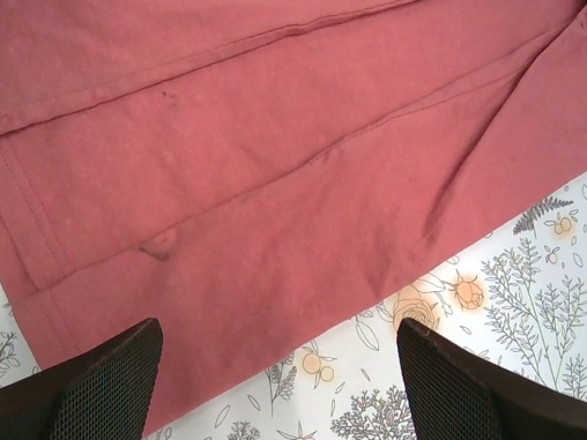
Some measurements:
Q: Determine the axial distance between the fingertips and the cloth at (429,106).
A: That'd be 170mm.
Q: In this picture, the cloth at (429,106) is left of the gripper or right?
A: right
